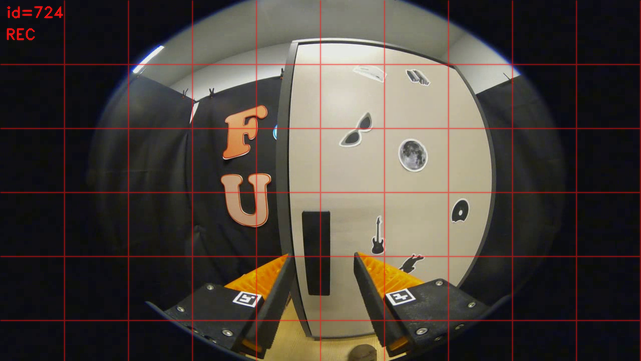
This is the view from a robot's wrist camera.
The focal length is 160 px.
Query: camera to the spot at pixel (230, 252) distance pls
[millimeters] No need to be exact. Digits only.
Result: 789
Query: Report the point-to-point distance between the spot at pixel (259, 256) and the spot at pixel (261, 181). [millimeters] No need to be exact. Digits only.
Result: 469
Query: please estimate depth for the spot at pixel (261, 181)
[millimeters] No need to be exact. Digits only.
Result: 759
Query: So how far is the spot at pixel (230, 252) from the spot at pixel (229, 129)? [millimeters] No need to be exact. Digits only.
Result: 840
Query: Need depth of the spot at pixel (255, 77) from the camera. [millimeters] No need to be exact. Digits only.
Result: 826
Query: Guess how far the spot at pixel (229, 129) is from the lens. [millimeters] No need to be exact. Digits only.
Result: 797
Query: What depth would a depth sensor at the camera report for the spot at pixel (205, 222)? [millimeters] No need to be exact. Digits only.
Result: 800
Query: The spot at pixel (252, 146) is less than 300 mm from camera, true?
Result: No.
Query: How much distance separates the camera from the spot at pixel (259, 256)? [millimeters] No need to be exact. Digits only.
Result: 776
